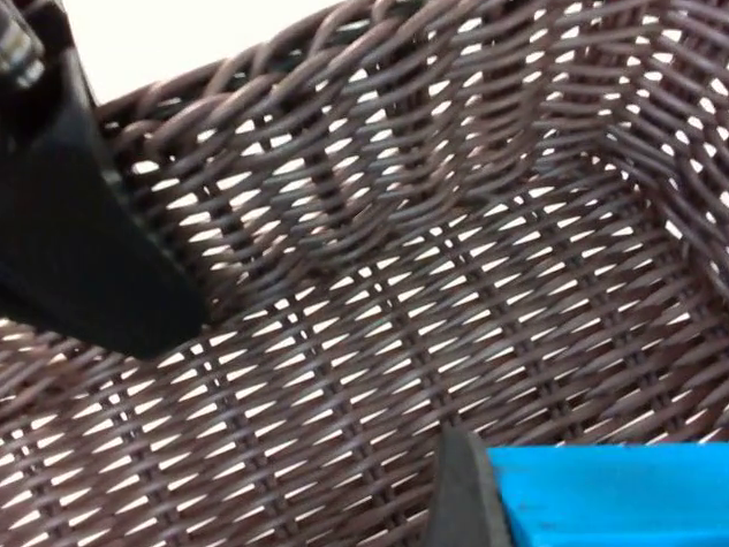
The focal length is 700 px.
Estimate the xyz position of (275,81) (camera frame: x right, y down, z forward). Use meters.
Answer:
(-0.019, -0.041, 0.151)

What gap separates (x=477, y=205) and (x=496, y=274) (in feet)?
0.074

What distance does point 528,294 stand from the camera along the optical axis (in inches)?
8.32

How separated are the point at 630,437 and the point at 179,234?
135mm

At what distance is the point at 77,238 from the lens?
131 millimetres

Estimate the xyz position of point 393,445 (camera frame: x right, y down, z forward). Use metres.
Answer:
(0.008, 0.048, 0.196)

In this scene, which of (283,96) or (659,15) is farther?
(659,15)

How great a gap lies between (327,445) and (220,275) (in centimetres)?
5.6

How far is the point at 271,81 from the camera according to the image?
150 mm

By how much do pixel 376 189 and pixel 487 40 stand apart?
4.6cm

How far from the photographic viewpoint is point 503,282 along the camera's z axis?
213 millimetres

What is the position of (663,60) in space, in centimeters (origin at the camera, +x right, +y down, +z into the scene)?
(7.7, -5.5, 18.4)

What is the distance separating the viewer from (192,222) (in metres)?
0.166

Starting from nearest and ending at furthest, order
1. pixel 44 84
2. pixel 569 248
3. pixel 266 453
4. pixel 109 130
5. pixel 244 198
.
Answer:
pixel 44 84
pixel 109 130
pixel 244 198
pixel 266 453
pixel 569 248

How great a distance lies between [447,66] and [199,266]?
0.077 metres

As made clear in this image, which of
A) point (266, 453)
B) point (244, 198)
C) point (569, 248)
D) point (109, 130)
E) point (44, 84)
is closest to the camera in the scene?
point (44, 84)

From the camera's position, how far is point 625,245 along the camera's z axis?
21.7cm

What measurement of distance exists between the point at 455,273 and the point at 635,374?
59 mm

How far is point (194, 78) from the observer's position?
148 mm

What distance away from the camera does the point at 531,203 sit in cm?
22.0

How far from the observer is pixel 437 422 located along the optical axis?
0.652 feet

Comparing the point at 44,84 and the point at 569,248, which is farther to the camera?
the point at 569,248

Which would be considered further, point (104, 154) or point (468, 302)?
point (468, 302)
